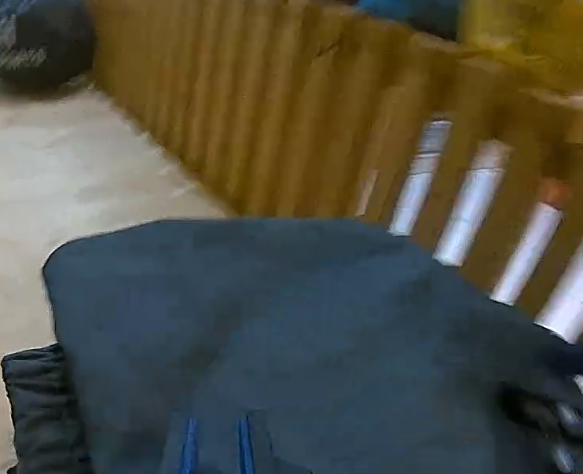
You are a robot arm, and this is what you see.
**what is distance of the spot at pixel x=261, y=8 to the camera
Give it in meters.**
0.473 meters

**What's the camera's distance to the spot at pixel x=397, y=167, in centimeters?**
38.4 centimeters

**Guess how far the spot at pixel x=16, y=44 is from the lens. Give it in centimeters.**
74.1 centimeters

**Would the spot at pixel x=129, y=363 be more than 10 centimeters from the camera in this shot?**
Yes

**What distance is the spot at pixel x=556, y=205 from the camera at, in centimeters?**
28.1 centimeters

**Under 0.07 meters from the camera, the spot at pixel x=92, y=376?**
No

